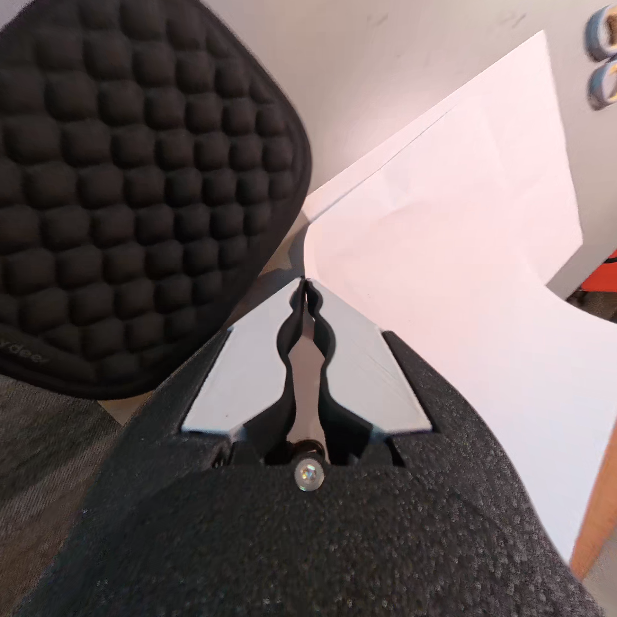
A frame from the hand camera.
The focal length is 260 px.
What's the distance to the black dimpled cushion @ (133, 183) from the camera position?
approx. 0.112 meters
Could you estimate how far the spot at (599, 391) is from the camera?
approx. 0.212 meters
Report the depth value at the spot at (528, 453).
approx. 0.196 meters
